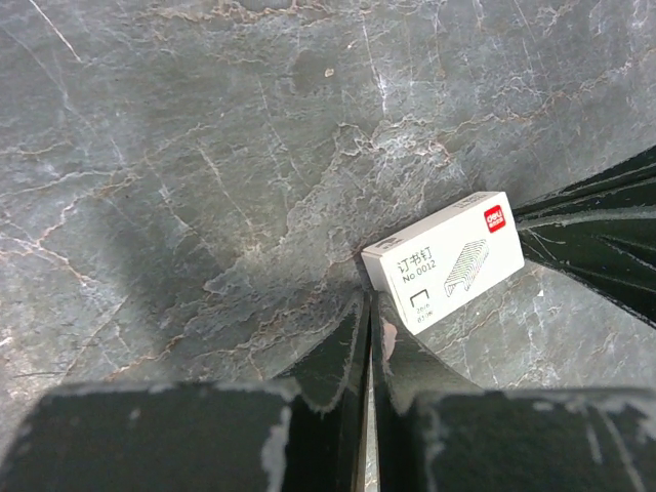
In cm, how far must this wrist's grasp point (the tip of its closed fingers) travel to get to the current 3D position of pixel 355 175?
4.3

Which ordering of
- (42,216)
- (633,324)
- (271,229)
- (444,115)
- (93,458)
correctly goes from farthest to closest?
(633,324)
(444,115)
(271,229)
(42,216)
(93,458)

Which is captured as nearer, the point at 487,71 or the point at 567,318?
the point at 487,71

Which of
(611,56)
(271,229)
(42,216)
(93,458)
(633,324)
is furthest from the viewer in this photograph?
(633,324)

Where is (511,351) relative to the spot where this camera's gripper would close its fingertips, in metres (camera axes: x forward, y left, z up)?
(0.034, -0.065, -0.026)

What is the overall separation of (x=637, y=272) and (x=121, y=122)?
0.539 ft

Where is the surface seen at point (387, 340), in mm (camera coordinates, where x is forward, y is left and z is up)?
(99, -14, -21)

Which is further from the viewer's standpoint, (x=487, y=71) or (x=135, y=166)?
(x=487, y=71)

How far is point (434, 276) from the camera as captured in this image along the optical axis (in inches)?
5.68

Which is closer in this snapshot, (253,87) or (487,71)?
(253,87)

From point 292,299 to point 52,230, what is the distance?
0.066 metres

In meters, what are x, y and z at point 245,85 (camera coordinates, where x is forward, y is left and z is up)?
(0.133, 0.024, 0.047)

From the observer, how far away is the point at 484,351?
177 mm

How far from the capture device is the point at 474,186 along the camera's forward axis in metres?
0.168

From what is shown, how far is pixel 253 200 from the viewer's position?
13.7cm

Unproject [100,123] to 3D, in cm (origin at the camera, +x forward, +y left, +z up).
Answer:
(12.1, 5.8, 3.2)

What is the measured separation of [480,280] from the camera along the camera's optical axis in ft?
0.498

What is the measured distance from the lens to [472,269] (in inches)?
5.90

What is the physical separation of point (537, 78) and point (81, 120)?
16.5 centimetres

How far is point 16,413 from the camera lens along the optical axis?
0.119 meters

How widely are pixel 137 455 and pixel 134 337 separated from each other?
0.341 ft

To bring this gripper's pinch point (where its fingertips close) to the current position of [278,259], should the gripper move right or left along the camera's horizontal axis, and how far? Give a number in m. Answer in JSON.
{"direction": "left", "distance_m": 0.030}

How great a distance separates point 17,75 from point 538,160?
177mm

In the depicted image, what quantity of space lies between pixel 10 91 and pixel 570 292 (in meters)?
0.212

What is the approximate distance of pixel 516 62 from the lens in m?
0.172

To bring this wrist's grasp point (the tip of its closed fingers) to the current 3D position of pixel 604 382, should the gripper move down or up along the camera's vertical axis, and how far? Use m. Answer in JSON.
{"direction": "down", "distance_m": 0.050}

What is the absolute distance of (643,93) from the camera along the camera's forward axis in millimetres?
205
